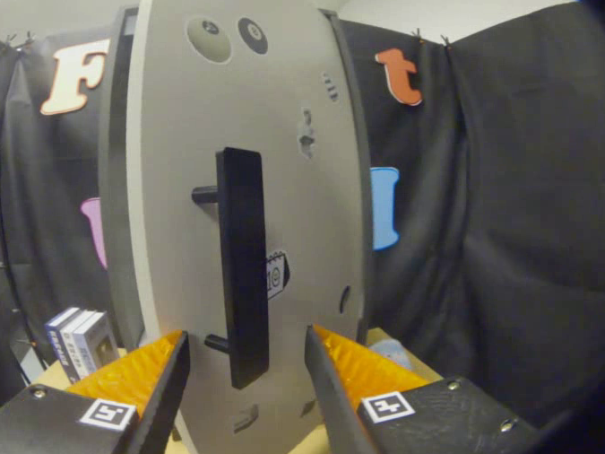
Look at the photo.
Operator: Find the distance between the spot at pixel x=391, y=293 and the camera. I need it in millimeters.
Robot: 1108 mm
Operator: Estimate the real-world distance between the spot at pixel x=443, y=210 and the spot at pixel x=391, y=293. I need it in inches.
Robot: 16.6 in
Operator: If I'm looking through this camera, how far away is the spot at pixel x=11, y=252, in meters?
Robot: 0.619 m
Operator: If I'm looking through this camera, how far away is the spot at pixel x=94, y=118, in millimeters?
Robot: 690 mm
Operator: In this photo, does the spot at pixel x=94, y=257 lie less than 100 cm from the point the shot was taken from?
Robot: yes
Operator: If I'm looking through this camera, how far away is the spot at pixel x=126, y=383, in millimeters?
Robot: 82 mm
